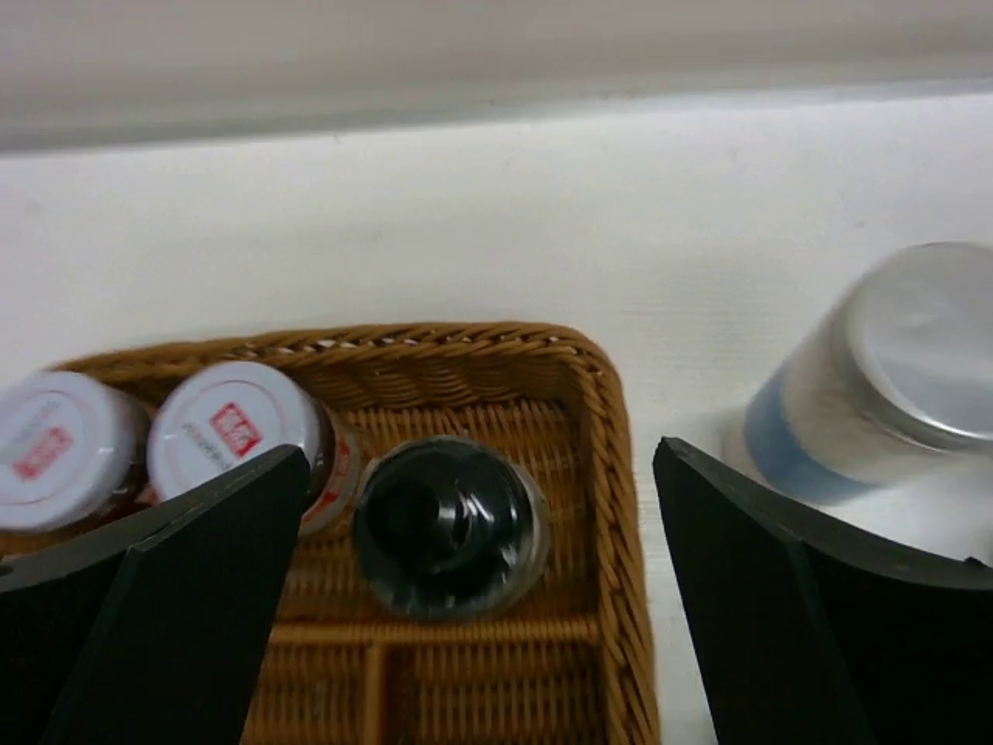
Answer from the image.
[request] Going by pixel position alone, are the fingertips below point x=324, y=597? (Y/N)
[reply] N.
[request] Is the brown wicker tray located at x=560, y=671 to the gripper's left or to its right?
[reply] For the brown wicker tray located at x=560, y=671, it's right.
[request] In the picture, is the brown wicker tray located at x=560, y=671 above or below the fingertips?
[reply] In the picture, the brown wicker tray located at x=560, y=671 is below the fingertips.
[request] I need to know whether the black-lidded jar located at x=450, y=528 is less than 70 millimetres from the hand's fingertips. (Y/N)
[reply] Y.
